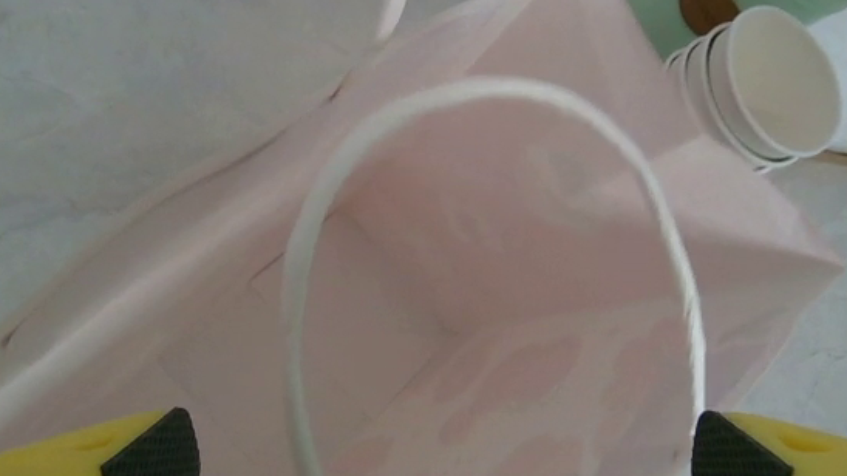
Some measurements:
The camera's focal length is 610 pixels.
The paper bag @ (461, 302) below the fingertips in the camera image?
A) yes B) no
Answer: B) no
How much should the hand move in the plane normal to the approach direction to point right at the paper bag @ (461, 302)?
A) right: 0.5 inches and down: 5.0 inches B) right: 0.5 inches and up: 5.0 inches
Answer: A) right: 0.5 inches and down: 5.0 inches
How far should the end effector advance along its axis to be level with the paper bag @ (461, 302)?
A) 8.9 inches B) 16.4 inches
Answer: A) 8.9 inches
